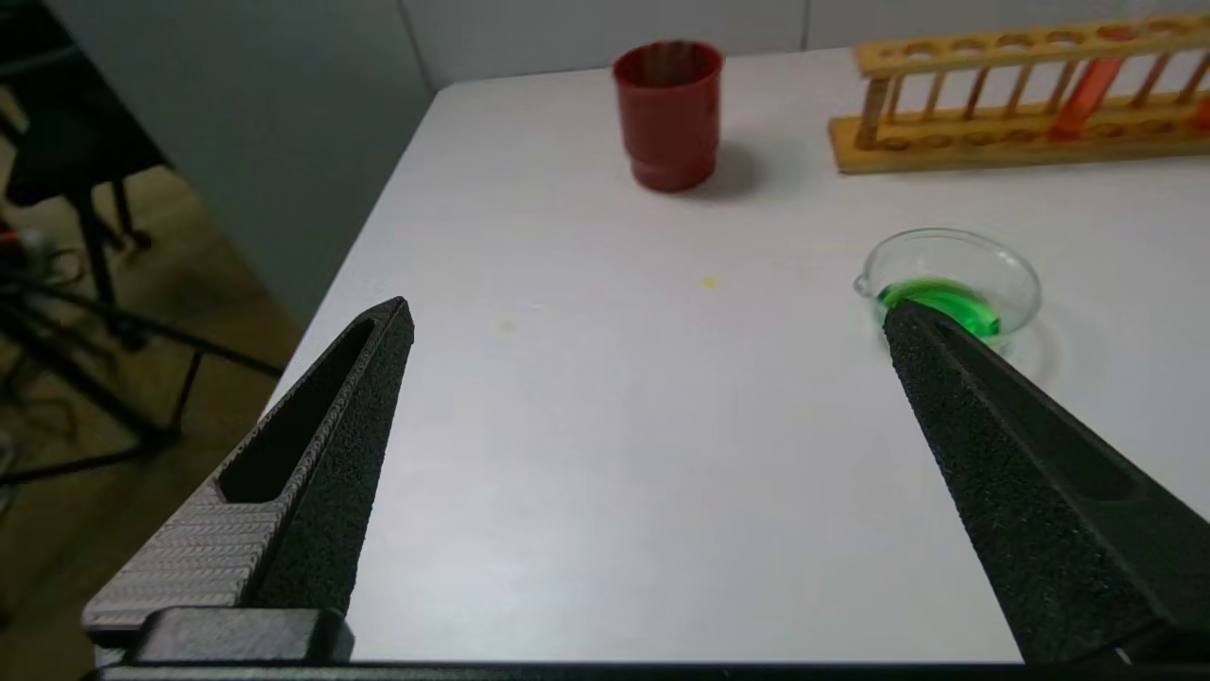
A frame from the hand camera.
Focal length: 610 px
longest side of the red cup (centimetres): 11.3
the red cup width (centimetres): 7.2
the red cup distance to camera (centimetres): 48.2
